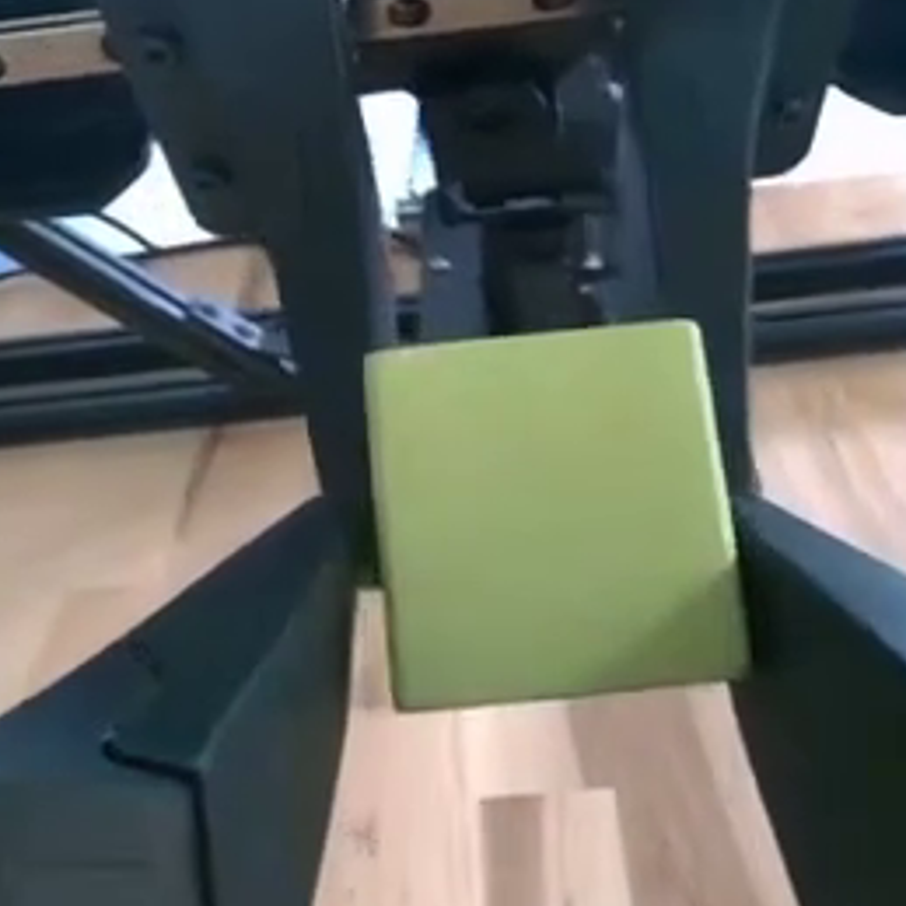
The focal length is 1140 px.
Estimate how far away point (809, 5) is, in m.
0.143
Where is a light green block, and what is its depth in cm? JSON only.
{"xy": [547, 466], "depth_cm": 10.0}
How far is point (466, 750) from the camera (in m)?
0.392
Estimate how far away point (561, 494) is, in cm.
9.9
